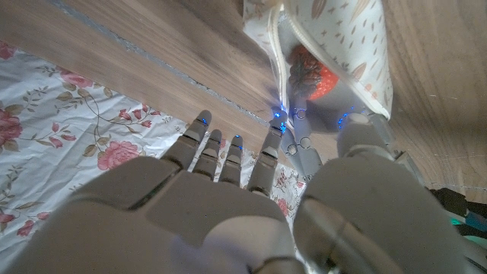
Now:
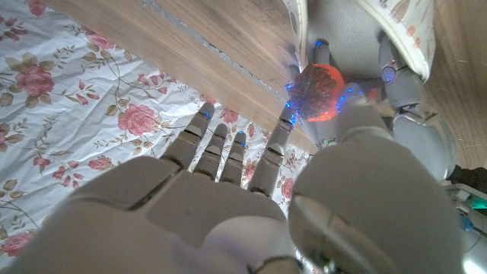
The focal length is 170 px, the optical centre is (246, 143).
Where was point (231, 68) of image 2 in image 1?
[219, 101]
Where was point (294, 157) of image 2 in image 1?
[284, 176]
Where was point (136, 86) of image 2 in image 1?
[117, 122]
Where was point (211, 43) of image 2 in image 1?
[199, 82]
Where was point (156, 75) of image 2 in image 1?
[139, 109]
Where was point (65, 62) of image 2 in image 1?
[37, 104]
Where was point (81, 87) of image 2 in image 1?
[55, 129]
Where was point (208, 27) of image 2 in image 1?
[195, 68]
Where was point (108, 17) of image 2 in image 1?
[87, 59]
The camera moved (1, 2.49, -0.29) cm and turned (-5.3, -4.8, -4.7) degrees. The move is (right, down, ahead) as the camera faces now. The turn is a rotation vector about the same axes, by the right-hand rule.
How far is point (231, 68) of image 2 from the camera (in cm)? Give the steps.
Match in image 1: (219, 101)
Lens distortion: small, but non-square pixels can throw off triangulation
Estimated depth ≈ 31.4 cm
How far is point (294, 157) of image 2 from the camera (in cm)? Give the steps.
Match in image 1: (284, 176)
Lens distortion: small
Corrected for the turn = (284, 176) rotated by (5.3, 4.8, 4.7) degrees = (296, 164)
Shift in y = 164 - 157 = 7 px, too small to triangulate
Estimated depth ≈ 76.3 cm
